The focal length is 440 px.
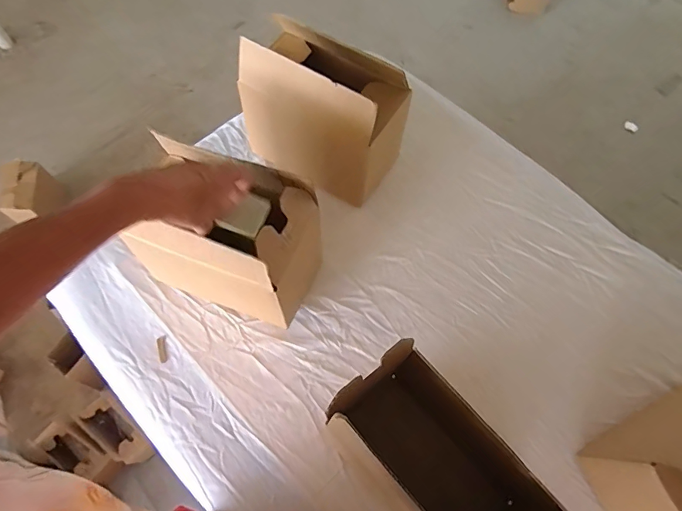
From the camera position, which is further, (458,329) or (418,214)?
(418,214)

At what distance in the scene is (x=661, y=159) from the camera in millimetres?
1725

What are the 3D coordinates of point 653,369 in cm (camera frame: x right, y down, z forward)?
(47.8, 17.5, 65.6)

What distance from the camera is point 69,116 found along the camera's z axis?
5.687 ft

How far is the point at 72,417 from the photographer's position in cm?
112.1

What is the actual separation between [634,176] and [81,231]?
6.352 feet

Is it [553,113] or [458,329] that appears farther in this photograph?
[553,113]

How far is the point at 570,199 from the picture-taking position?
0.77 m

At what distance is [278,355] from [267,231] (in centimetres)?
23.8

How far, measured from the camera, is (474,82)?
181.7 cm

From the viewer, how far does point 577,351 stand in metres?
0.68

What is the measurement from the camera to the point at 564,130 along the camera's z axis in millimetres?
1771

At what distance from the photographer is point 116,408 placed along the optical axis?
45.40 inches

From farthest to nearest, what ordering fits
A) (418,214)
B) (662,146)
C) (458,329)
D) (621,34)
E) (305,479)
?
1. (621,34)
2. (662,146)
3. (418,214)
4. (458,329)
5. (305,479)

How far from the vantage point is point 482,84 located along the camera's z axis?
5.956 feet

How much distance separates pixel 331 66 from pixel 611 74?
67.86 inches

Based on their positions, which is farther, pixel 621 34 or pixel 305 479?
pixel 621 34

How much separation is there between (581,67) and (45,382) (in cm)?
227.0

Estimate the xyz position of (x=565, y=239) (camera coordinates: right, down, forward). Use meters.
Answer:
(0.380, -0.027, 0.738)

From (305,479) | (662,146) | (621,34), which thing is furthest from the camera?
(621,34)

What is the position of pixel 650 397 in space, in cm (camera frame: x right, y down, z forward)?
(46.2, 21.3, 63.9)

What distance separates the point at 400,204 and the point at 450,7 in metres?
1.57

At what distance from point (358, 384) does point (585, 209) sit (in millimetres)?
570
